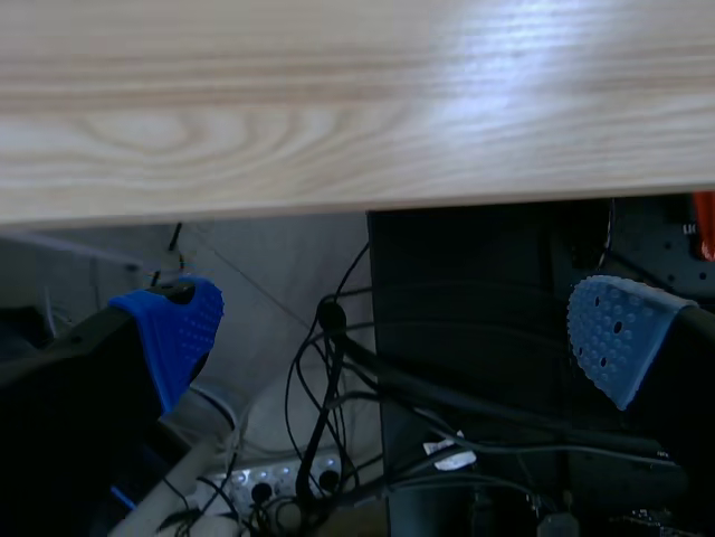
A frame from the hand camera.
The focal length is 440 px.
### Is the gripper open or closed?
It is open.

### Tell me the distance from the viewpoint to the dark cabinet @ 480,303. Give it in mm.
About 398 mm

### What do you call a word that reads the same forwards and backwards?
A word that reads the same in both directions is called a palindrome.

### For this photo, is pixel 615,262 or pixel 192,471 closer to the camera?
Pixel 615,262

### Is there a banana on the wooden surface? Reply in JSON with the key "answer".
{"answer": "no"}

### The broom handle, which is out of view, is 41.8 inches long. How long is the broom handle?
The broom handle is 41.8 inches long.

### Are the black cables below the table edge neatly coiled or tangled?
The black cables are tangled together.

